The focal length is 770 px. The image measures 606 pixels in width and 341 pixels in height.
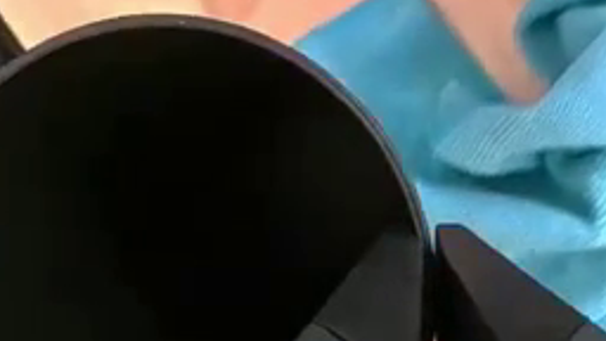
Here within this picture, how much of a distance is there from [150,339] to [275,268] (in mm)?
29

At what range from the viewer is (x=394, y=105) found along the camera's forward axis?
35.9cm

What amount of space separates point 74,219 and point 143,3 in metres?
0.303

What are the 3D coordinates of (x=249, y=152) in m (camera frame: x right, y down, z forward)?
(-0.010, -0.004, 0.157)

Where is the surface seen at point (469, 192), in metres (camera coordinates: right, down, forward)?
(0.068, 0.009, 0.308)

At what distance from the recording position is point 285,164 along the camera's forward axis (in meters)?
0.157

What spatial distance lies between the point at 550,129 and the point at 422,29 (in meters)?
0.105

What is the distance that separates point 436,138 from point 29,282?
0.200 m

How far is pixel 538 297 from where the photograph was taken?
8.1cm

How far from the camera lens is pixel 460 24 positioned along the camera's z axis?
13.70 inches

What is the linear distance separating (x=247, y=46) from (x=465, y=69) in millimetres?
248

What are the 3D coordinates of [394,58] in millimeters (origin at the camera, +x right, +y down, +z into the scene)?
(44, -53, 358)

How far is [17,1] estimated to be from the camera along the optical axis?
0.467m

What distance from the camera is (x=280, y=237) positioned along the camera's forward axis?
0.162 metres

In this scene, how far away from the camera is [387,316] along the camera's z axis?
3.01 inches

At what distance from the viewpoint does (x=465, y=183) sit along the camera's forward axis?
31.6 cm

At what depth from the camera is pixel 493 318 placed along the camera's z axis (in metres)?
0.076
